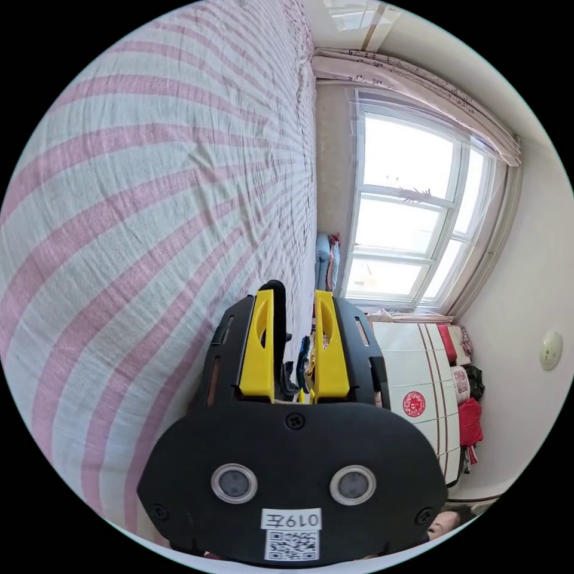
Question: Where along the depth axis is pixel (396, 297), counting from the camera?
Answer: Approximately 257.0 cm.

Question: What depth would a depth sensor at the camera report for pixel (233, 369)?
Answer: Approximately 6.9 cm.

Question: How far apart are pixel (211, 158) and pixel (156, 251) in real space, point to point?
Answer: Approximately 9.4 cm.

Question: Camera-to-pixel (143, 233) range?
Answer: Approximately 6.9 cm.

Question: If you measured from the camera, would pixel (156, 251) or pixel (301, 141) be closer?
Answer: Pixel (156, 251).

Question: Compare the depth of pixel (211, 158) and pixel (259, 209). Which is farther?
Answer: Pixel (259, 209).

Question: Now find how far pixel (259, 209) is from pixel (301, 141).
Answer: Approximately 49.9 cm.

